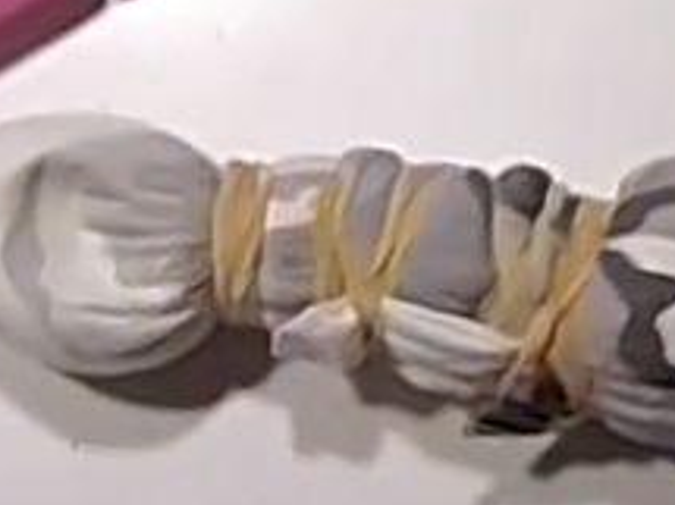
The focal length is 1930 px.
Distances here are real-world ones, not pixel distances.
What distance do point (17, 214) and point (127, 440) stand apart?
0.049 metres

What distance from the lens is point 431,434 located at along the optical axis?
0.354 m

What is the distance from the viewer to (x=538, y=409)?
32.9 cm

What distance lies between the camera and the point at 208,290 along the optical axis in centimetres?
33.4

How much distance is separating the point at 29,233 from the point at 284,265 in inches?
1.77

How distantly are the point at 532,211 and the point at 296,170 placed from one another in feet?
0.137

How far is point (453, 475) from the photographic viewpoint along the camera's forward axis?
1.156ft

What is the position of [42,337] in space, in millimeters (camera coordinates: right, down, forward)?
(-51, 15, 333)

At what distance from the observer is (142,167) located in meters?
0.332

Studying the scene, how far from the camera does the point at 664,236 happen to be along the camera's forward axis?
0.314m

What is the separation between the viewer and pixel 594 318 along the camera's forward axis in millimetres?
320

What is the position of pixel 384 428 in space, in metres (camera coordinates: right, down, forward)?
(0.009, 0.032, 0.354)

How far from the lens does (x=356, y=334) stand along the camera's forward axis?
0.331 metres

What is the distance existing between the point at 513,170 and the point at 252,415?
0.220ft

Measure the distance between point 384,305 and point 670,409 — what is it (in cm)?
5.0

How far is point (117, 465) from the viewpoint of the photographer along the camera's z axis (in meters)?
0.352

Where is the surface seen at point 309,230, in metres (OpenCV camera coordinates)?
(-0.005, -0.004, 0.329)
